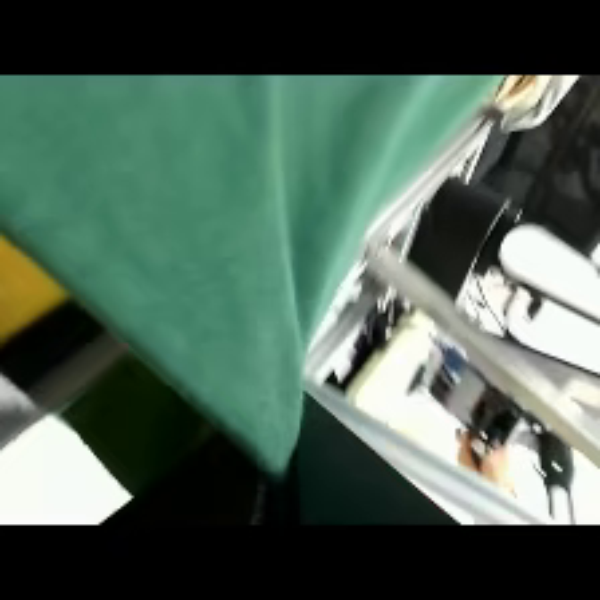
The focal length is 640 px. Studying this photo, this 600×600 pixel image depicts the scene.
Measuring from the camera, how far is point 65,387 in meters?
0.28

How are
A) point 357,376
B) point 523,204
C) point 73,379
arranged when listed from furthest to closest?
point 523,204, point 357,376, point 73,379

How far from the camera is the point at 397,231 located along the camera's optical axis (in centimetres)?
66.4

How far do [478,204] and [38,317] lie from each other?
0.55m

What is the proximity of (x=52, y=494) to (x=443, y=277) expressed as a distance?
0.53 m

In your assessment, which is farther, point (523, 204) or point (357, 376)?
point (523, 204)

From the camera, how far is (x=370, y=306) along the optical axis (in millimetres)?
731

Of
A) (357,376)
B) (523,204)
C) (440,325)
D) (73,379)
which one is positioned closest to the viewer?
(73,379)

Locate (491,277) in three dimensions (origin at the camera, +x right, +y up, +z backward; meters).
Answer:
(0.237, 0.037, -0.720)

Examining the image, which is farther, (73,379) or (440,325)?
(440,325)

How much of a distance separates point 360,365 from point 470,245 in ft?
0.74

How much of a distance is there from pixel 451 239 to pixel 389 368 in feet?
0.85

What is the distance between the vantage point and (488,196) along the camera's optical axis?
0.70 m

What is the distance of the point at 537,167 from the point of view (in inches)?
64.15

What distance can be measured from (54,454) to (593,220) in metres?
1.59

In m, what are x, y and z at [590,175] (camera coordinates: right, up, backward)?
(0.759, 0.329, -1.568)

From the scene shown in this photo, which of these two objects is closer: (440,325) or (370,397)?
(440,325)

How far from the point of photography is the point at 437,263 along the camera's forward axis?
728 mm

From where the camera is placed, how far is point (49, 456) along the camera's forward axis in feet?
0.97

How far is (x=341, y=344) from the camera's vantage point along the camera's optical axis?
698mm

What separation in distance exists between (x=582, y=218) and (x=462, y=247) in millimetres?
1069

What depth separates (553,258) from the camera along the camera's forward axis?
669 millimetres

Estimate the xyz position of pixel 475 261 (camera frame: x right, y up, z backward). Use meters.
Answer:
(0.213, 0.053, -0.700)
